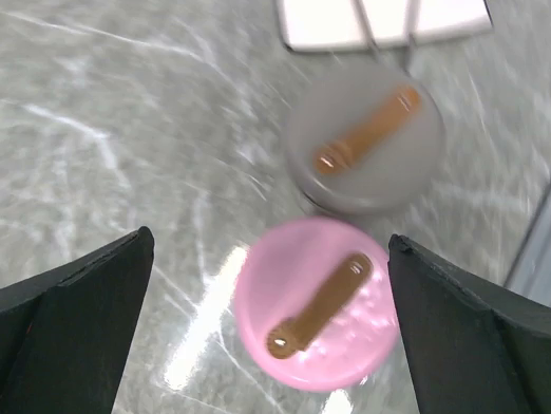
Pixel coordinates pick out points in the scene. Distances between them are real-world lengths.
Compute the norm of the vector from point (x=433, y=151) to point (x=436, y=286). No need to be exact.
roughly 177 mm
I need to know which of point (x=539, y=25) and point (x=436, y=286) is farther from the camera.
point (x=539, y=25)
How much distance separates the camera from point (x=209, y=407)? No need to be exact.
roughly 408 mm
